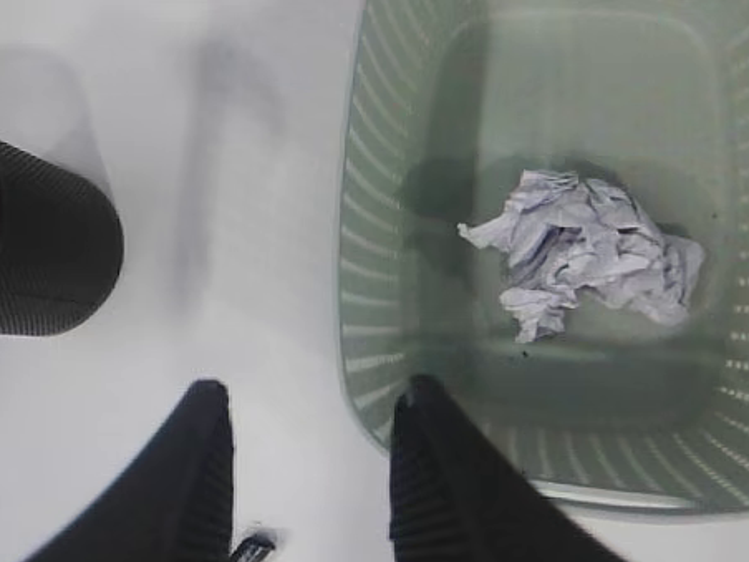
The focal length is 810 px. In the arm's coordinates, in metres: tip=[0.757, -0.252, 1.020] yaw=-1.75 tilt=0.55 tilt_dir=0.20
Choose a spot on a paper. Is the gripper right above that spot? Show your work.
Paper: pixel (572, 236)
Going straight down, the gripper lands at: (413, 334)
Gap right in the picture ≈ 0.060 m
Gap up in the picture ≈ 0.037 m
Picture right, in the arm's axes = (cos(yaw), sin(yaw)) = (cos(-1.75), sin(-1.75)) = (-0.178, -0.984)
Picture up, in the arm's axes = (-sin(yaw), cos(yaw)) = (0.984, -0.178)
Move = gap right · picture right + gap up · picture up = 0.060 · (-0.178, -0.984) + 0.037 · (0.984, -0.178) = (0.026, -0.066) m
Goal = tip + move = (0.757, -0.252) + (0.026, -0.066) = (0.783, -0.318) m
Distance to move = √(0.026² + (-0.066)²) = 0.071 m
Lined up (within 0.02 m)? 0.071 ≥ 0.02, so no
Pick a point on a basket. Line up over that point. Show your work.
Basket: pixel (635, 30)
Going straight down, the gripper lands at: (413, 334)
Gap right in the picture ≈ 0.093 m
Gap up in the picture ≈ 0.127 m
Picture right, in the arm's axes = (cos(yaw), sin(yaw)) = (cos(-1.75), sin(-1.75)) = (-0.178, -0.984)
Picture up, in the arm's axes = (-sin(yaw), cos(yaw)) = (0.984, -0.178)
Move = gap right · picture right + gap up · picture up = 0.093 · (-0.178, -0.984) + 0.127 · (0.984, -0.178) = (0.108, -0.114) m
Goal = tip + move = (0.757, -0.252) + (0.108, -0.114) = (0.865, -0.366) m
Distance to move = √(0.108² + (-0.114)²) = 0.157 m
Lined up to begin with (within 0.02 m)? 0.157 ≥ 0.02, so no
